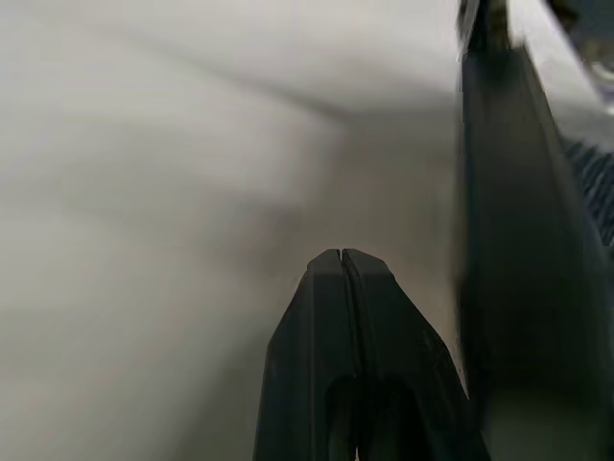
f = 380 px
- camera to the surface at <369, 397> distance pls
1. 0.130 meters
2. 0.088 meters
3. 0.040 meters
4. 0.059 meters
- 4
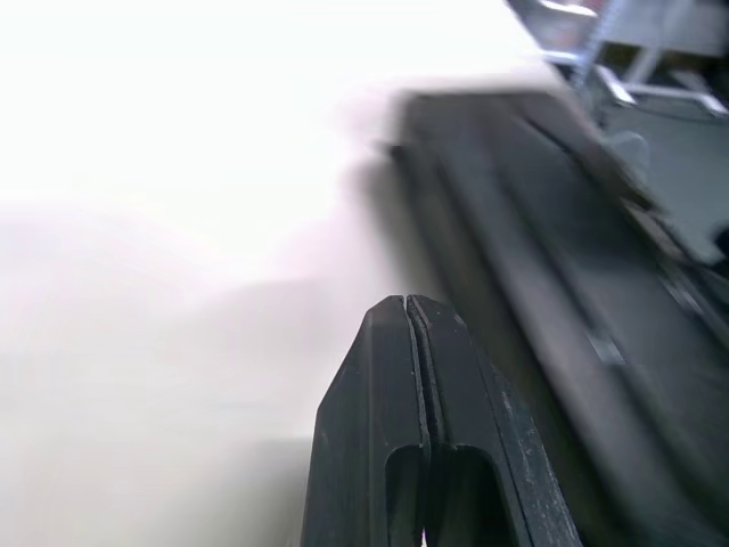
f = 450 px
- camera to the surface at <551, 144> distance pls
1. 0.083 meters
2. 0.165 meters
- 2
